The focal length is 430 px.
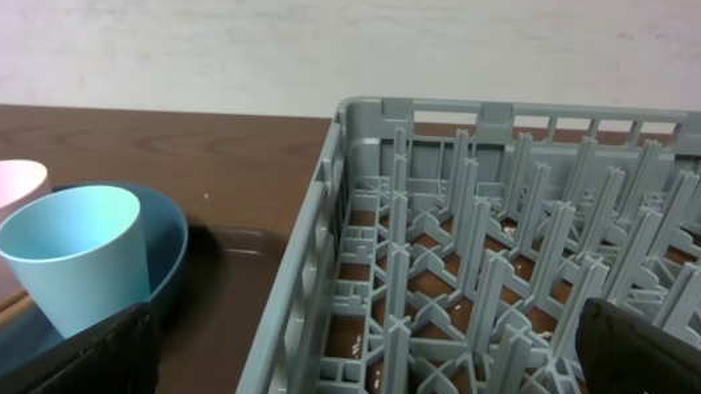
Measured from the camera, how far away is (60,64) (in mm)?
613

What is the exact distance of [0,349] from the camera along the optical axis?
283mm

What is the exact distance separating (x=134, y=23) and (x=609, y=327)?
649 millimetres

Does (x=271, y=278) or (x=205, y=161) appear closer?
(x=271, y=278)

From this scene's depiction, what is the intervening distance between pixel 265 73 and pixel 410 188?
29.0 cm

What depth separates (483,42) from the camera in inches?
20.99

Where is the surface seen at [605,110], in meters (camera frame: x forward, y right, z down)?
(0.389, 0.237, -0.080)

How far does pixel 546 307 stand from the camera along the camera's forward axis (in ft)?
1.00

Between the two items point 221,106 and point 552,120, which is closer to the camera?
point 552,120

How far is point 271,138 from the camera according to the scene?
560mm

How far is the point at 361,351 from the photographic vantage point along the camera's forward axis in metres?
0.28

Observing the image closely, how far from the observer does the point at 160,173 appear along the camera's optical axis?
484 mm

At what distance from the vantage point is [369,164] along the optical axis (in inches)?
16.80

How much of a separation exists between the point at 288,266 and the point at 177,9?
19.04 inches

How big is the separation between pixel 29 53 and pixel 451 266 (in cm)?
65.6

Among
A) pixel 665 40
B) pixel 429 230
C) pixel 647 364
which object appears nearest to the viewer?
pixel 647 364

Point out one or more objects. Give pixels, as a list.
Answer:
- rack (495,249)

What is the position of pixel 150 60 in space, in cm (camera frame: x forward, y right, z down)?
(59.6, -28.0, -19.2)
